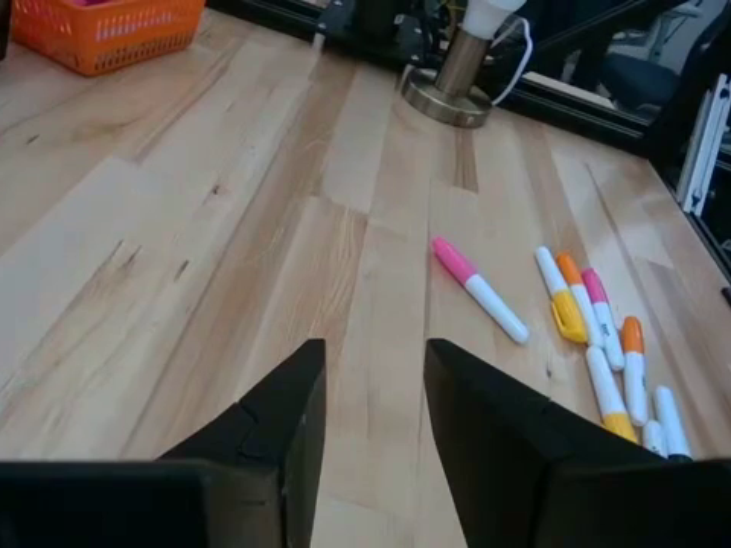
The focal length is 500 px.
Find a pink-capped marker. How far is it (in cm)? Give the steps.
Location: (456, 264)
Endpoints: (434, 238), (526, 340)
Size in the image = sqrt((526 - 434)^2 + (340 - 238)^2) = 137 px
True size ≈ 8.8 cm
Depth = focal length * true size / size in the image = 500 * 8.8 / 137 = 32.1 cm
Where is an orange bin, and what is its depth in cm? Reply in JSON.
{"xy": [99, 37], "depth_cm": 36.2}
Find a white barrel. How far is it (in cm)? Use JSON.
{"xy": [634, 373], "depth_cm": 28.9}
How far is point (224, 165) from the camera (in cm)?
34.5
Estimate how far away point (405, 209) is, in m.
0.367
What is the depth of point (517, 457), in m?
0.066
